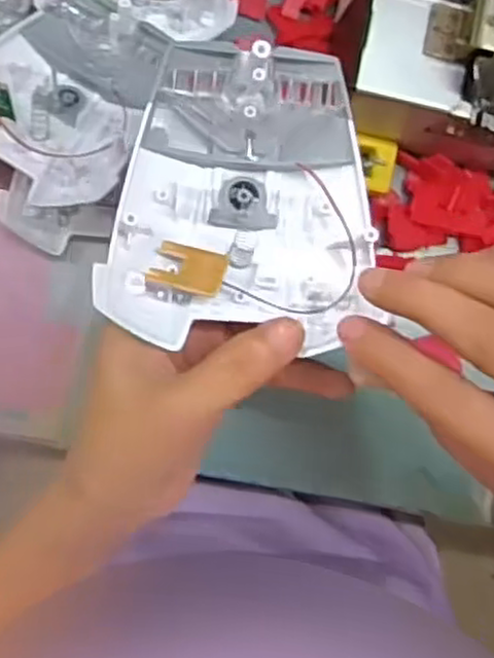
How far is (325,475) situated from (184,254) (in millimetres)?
190

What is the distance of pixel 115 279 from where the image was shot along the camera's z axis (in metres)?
0.255

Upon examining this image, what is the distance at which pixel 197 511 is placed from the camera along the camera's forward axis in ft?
1.616

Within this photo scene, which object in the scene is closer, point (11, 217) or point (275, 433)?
point (11, 217)

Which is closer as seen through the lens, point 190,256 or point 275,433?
point 190,256

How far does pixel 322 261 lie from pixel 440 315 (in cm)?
6.4

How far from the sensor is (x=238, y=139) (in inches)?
10.49

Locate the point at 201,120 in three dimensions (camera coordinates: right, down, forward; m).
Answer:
(-0.017, -0.078, 0.265)

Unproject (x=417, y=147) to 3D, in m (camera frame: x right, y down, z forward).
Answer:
(0.095, -0.103, 0.407)

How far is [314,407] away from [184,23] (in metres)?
0.211

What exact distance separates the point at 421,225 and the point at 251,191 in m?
0.152

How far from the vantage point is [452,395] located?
0.228 metres

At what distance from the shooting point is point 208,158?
0.883ft

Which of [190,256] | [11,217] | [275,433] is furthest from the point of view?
[275,433]

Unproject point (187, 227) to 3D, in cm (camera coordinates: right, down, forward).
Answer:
(-2.2, -3.9, 27.2)

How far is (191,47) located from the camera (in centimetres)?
26.0

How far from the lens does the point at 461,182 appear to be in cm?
39.1

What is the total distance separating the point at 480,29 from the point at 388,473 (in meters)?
0.229

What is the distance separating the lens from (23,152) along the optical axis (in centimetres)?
32.9

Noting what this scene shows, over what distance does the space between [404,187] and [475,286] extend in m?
0.195

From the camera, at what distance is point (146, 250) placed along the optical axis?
0.265 m

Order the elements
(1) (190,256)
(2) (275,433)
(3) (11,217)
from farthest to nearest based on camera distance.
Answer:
(2) (275,433), (3) (11,217), (1) (190,256)
